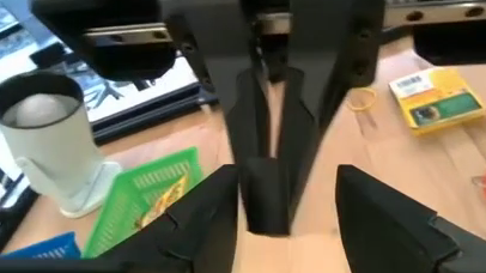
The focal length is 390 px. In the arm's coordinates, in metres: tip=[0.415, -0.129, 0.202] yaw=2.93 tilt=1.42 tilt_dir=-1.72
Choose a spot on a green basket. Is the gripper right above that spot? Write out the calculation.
Green basket: at (141, 183)
Going straight down, the gripper lands at: (293, 198)
Gap right in the image: about -0.221 m
Gap up in the image: about 0.286 m
Image right, in the arm's axes = (cos(yaw), sin(yaw)) = (cos(2.93), sin(2.93)) = (-0.978, 0.210)
Image up, in the arm's axes = (-sin(yaw), cos(yaw)) = (-0.210, -0.978)
Move = gap right * image right + gap up * image up = -0.221 * (-0.978, 0.210) + 0.286 * (-0.210, -0.978) = (0.156, -0.326) m
Goal = tip + move = (0.415, -0.129) + (0.156, -0.326) = (0.571, -0.455) m
Distance to move = sqrt(0.156^2 + (-0.326)^2) = 0.361 m
Lined up (within 0.02 m)? 0.361 >= 0.02, so no
